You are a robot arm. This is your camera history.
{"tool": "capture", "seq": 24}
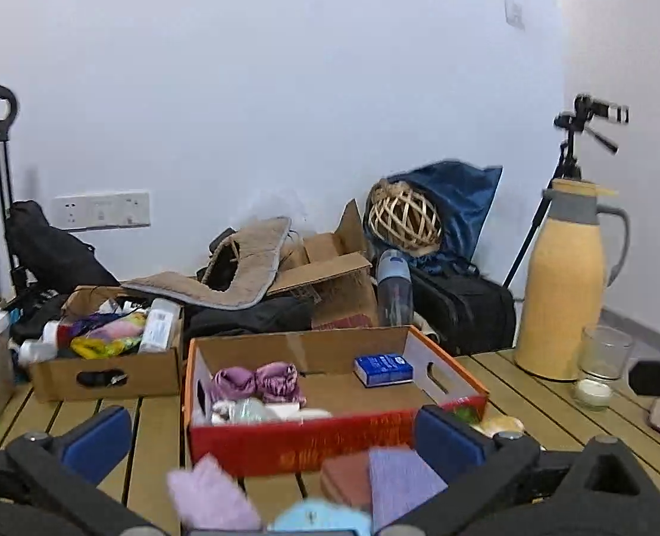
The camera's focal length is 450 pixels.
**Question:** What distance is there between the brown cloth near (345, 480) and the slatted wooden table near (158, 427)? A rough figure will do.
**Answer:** 255 millimeters.

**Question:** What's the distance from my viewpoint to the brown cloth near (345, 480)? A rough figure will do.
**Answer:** 373 millimeters.

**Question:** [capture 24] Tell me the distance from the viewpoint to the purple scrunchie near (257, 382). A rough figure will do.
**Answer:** 550 millimeters.

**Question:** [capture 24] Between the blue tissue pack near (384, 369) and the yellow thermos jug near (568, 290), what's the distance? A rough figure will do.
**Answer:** 310 millimeters.

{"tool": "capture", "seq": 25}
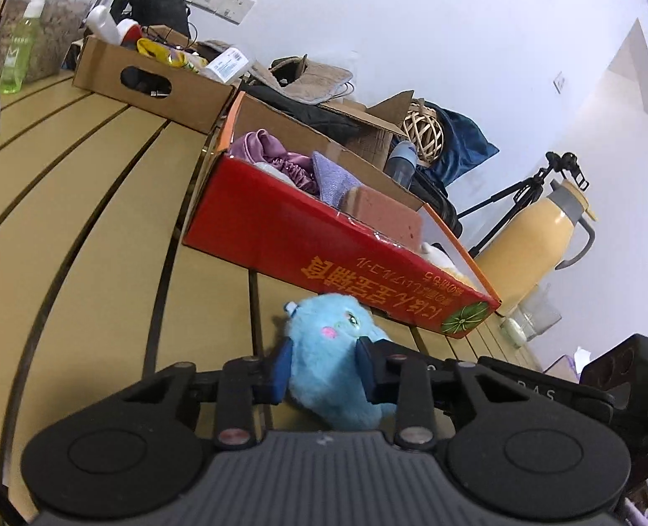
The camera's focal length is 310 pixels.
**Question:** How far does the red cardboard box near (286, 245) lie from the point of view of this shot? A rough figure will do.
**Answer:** 207 millimeters.

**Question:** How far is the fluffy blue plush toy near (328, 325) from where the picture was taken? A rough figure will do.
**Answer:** 160 millimeters.

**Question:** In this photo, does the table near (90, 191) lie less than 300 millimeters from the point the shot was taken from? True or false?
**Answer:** True.

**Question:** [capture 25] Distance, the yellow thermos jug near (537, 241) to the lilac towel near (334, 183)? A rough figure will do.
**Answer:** 442 millimeters.

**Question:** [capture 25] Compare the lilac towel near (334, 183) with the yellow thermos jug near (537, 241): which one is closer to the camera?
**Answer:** The lilac towel.

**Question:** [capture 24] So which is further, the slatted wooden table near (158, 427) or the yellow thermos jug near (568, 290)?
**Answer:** The yellow thermos jug.

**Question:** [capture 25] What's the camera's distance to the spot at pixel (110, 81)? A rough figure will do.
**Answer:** 263 millimeters.

